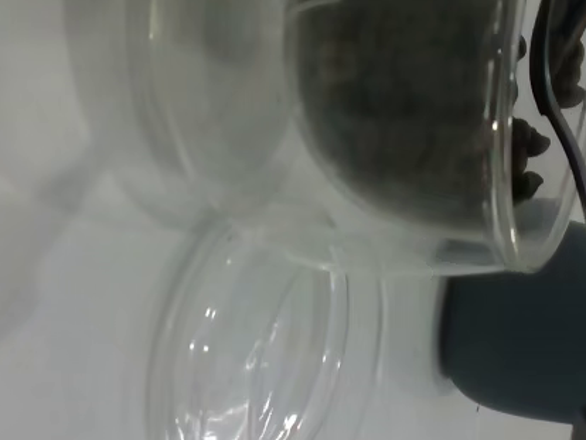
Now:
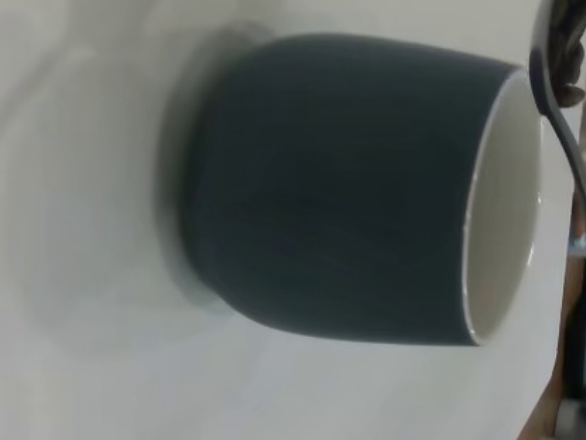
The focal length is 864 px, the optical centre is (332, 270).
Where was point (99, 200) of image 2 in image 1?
[414, 288]
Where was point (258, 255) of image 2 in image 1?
[489, 347]
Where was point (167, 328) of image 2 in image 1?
[415, 390]
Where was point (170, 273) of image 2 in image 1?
[424, 352]
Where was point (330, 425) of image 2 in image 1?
out of view
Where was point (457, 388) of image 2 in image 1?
out of view
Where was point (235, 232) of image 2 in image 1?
[474, 330]
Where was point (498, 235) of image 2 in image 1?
out of view
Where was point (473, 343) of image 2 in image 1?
out of view
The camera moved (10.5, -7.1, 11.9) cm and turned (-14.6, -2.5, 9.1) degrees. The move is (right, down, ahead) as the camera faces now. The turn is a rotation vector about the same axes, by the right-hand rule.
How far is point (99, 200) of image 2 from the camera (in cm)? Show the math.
Same point in image 1: (414, 288)
Lens distortion: small
With the camera's turn undone = (414, 288) rotated by (14.6, 2.5, -9.1) degrees = (439, 47)
Disparity in x = 439 − 99 = 340 px
Pixels from centre = 439 − 332 = 107 px
Depth = (focal length × move right − pixels from centre × move ahead) / disparity = (864 × 10.5 − 107 × 11.9) / 340 = (9072 − 1273.3) / 340 = 7798.7 / 340 = 22.9 cm
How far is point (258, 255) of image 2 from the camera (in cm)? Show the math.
Same point in image 1: (489, 347)
Lens distortion: small
With the camera's turn undone = (489, 347) rotated by (14.6, 2.5, -9.1) degrees = (523, 96)
Disparity in x = 523 − 258 = 265 px
Pixels from centre = 523 − 332 = 191 px
Depth = (focal length × move right − pixels from centre × move ahead) / disparity = (864 × 10.5 − 191 × 11.9) / 265 = (9072 − 2272.9) / 265 = 6799.1 / 265 = 25.7 cm
